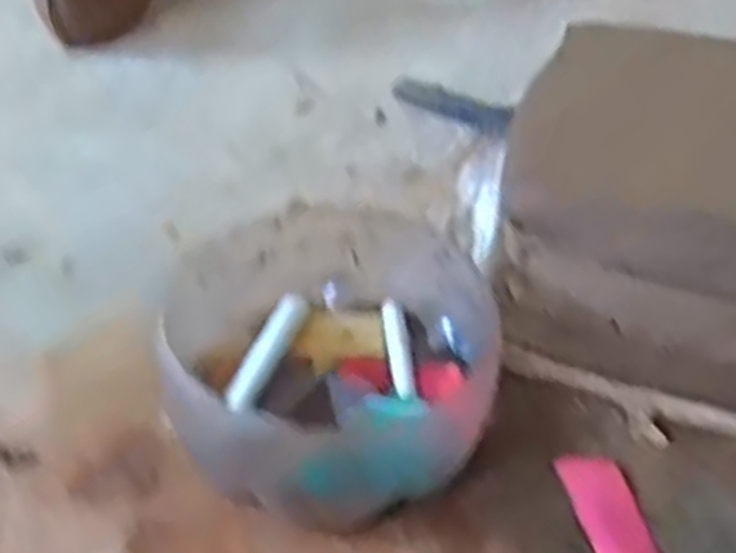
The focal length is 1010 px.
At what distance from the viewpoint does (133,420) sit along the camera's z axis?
0.784 meters

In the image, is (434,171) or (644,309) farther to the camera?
(434,171)

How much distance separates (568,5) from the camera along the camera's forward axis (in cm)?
137.0

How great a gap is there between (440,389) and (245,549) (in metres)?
0.186

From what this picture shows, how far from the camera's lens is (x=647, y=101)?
767mm

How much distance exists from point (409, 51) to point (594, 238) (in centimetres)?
57.3

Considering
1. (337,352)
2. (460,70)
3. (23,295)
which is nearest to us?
(337,352)

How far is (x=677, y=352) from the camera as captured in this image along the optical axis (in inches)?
29.56

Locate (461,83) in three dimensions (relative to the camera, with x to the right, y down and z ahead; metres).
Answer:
(0.114, -0.234, 1.205)

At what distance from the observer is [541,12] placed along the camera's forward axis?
1346 millimetres

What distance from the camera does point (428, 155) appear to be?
43.06 inches

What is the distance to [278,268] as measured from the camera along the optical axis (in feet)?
2.747

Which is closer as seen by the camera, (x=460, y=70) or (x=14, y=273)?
(x=14, y=273)

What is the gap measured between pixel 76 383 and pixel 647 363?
0.448 meters

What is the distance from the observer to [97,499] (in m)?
0.734

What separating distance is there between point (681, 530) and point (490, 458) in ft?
0.482

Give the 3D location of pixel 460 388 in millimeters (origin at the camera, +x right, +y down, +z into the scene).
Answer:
(69, 83, 750)

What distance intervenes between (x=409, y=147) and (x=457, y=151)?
5.5 cm

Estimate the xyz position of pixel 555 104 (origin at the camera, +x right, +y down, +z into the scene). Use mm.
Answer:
(149, -137, 788)

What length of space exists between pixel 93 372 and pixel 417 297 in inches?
10.45

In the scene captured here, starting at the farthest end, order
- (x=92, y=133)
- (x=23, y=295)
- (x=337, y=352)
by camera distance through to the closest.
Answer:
(x=92, y=133)
(x=23, y=295)
(x=337, y=352)

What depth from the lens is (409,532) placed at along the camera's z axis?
717 millimetres

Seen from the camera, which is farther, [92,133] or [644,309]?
[92,133]
